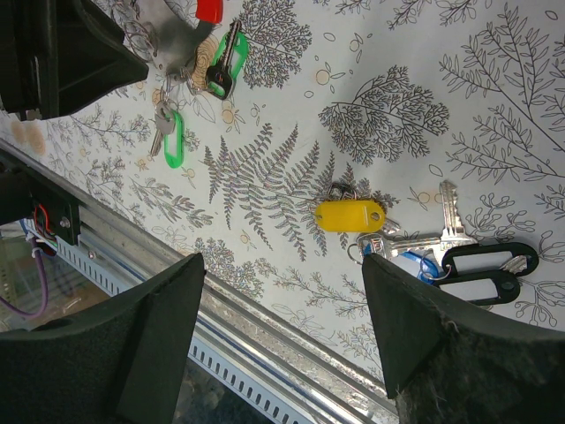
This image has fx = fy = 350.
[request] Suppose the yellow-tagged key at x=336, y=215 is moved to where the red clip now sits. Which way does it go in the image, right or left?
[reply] left
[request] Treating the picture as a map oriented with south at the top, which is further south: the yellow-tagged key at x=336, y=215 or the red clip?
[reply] the red clip
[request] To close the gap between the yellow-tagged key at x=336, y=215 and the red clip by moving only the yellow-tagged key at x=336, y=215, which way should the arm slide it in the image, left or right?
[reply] left
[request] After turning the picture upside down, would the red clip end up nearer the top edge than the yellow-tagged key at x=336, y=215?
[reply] no
